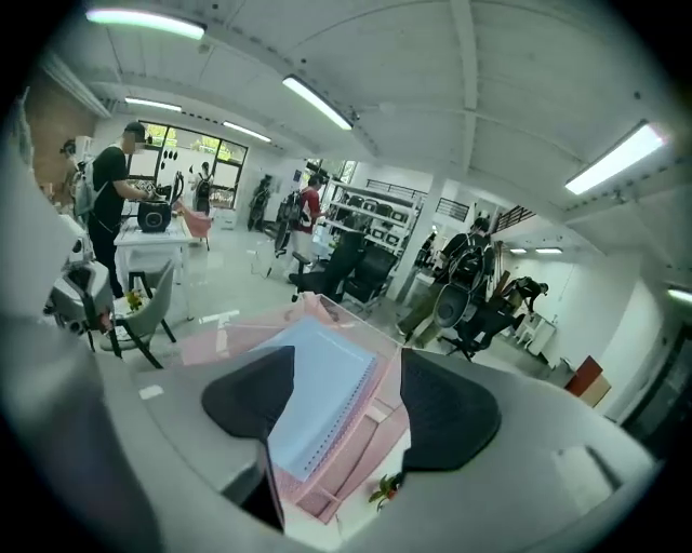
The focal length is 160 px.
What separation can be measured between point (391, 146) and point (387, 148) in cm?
15.9

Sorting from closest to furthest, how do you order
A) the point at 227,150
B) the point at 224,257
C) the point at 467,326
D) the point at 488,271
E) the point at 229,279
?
the point at 488,271
the point at 467,326
the point at 229,279
the point at 224,257
the point at 227,150

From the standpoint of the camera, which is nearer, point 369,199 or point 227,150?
point 369,199

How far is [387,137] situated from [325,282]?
2806 mm

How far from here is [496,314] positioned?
4.850ft

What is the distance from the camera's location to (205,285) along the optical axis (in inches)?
70.68

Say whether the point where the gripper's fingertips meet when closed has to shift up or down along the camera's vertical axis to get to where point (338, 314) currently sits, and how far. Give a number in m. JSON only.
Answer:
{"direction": "down", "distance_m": 0.055}

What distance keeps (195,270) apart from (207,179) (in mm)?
2110

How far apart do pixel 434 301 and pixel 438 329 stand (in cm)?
38.6

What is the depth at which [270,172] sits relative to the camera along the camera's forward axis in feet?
15.629

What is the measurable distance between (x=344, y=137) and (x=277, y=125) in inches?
63.78

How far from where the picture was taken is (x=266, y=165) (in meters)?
4.593

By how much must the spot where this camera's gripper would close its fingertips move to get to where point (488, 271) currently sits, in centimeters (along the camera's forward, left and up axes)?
(126.8, -144.6, 4.2)

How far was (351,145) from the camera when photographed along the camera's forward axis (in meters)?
3.239

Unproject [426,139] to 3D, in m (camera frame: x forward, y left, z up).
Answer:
(2.045, -1.261, 2.072)

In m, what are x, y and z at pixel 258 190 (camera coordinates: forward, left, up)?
(4.731, 2.884, 2.635)

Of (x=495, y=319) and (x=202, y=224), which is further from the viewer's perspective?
(x=202, y=224)

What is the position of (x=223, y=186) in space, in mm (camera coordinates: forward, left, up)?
(4036, 3796, 2599)

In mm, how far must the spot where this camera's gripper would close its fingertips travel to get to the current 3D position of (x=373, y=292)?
1916

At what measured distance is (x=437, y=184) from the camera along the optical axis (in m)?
2.663

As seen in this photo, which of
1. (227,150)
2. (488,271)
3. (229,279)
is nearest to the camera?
(488,271)

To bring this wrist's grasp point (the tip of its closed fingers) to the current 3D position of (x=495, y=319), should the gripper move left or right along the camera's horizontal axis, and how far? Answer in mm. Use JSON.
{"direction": "right", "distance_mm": 1750}

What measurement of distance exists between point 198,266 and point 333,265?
2.263 meters

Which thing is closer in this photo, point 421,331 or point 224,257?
point 421,331

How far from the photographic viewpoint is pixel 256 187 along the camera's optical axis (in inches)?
183.74

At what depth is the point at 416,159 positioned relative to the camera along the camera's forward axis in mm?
2777

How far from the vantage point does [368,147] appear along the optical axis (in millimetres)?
2825
